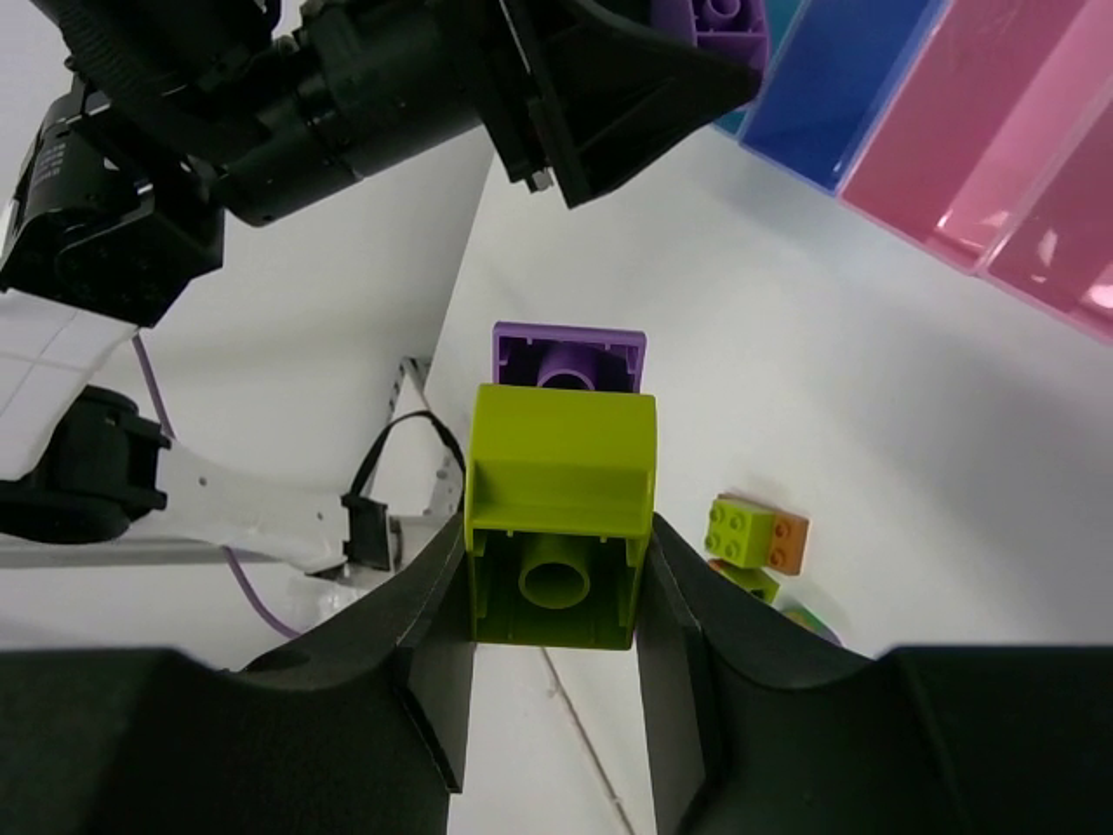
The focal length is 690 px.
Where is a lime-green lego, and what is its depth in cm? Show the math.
Location: (562, 461)
Endpoints: (464, 512), (650, 524)
Size in pixels = √((650 - 464)² + (524 - 512)²) = 186 px
Real size ≈ 3.1 cm
Depth = focal length × real size / size in pixels = 690 × 3.1 / 186 = 11.5 cm
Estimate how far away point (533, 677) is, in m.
0.604
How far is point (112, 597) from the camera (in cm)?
104.7
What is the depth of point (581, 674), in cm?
54.7
